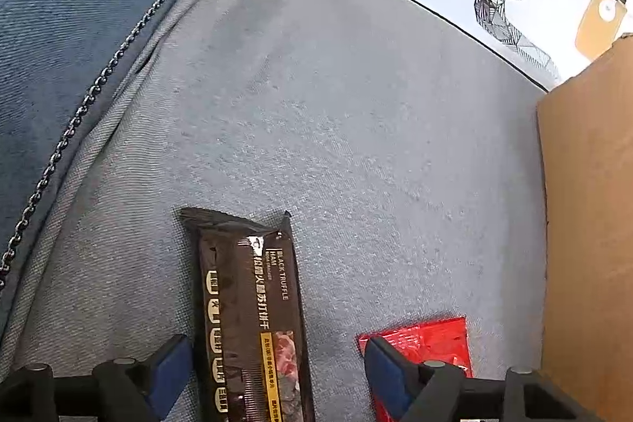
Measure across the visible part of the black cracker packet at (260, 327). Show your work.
Real span: about 4.3 cm
Endpoints: (201, 335), (303, 323)
Span in the image = sqrt((303 - 201)^2 + (335 - 323)^2) = 103 px
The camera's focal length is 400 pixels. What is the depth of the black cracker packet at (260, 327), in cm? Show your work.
Distance = focal length * real span / span in the image = 400 * 4.3 / 103 = 16.7 cm
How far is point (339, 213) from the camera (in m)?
0.208
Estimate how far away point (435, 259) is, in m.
0.217
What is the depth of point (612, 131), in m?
0.207
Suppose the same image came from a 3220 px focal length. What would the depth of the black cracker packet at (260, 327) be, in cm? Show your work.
Distance = focal length * real span / span in the image = 3220 * 4.3 / 103 = 134.4 cm
